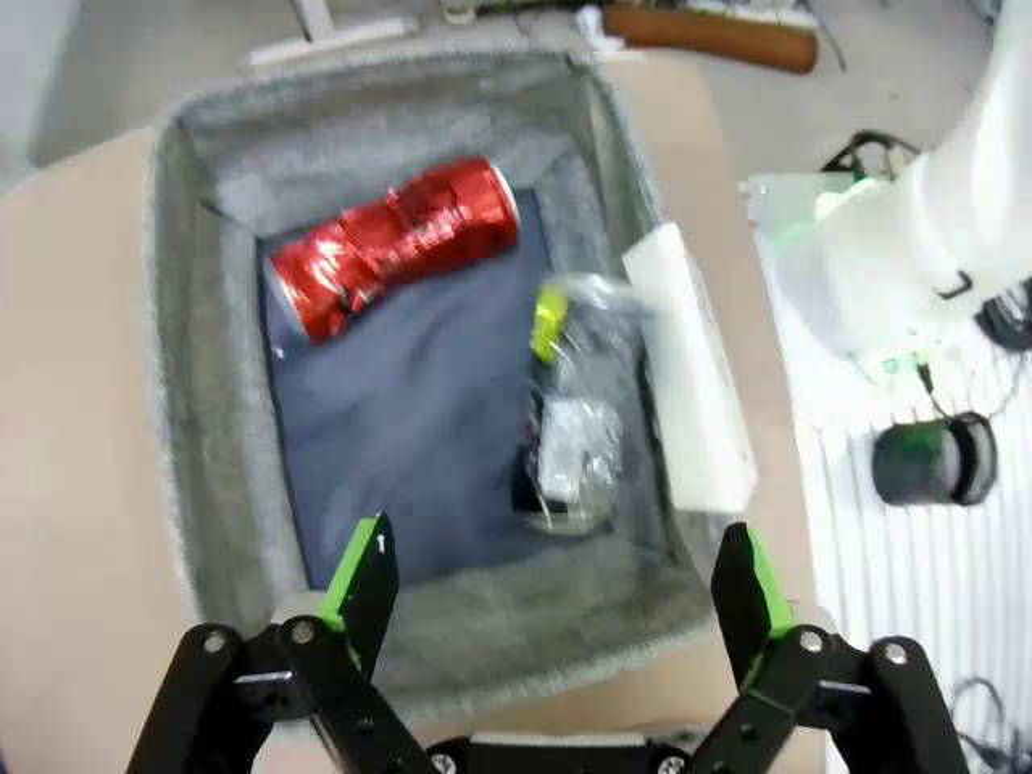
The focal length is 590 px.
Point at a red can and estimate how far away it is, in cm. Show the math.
Position in the image: (453, 216)
Endpoints: (284, 300), (509, 188)
Apparent size = √((509 - 284)² + (300 - 188)²) = 251 px
Actual size ≈ 13.4 cm
Depth = focal length × actual size / apparent size = 590 × 13.4 / 251 = 31.5 cm
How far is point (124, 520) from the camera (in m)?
0.278
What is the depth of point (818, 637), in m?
0.091
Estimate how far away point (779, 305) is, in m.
0.387
